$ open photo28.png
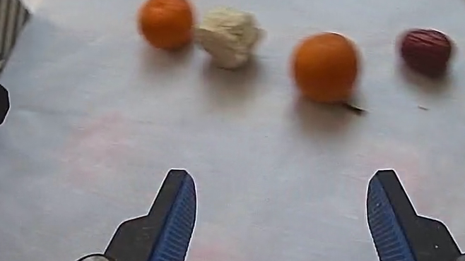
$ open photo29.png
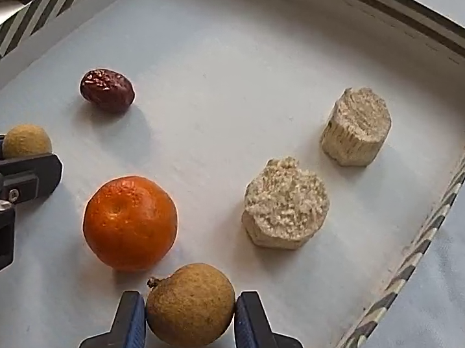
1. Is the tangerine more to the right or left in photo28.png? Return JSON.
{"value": "right"}
